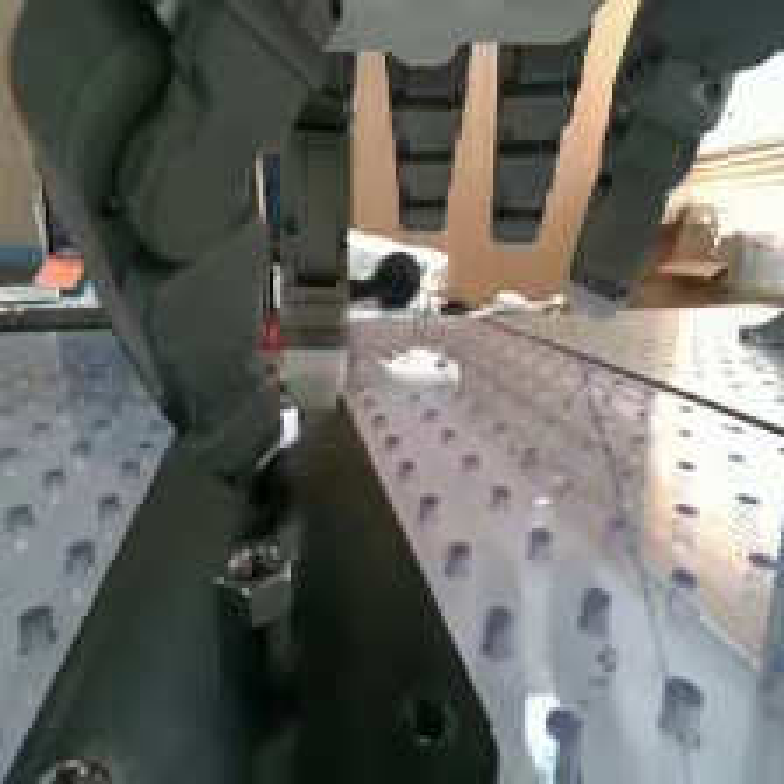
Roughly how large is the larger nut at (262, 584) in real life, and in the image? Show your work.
Physical size ≈ 1.1 cm
Endpoints: (218, 584), (288, 584)
Apparent size = 288 - 218 = 70 px
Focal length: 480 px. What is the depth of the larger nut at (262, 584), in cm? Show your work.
Distance = focal length * physical size / apparent size = 480 * 1.1 / 70 = 7.5 cm
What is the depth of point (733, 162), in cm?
276.5
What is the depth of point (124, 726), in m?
0.073
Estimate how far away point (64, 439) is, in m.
0.198
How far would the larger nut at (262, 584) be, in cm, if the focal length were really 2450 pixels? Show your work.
Distance = focal length * physical size / apparent size = 2450 * 1.1 / 70 = 38.5 cm
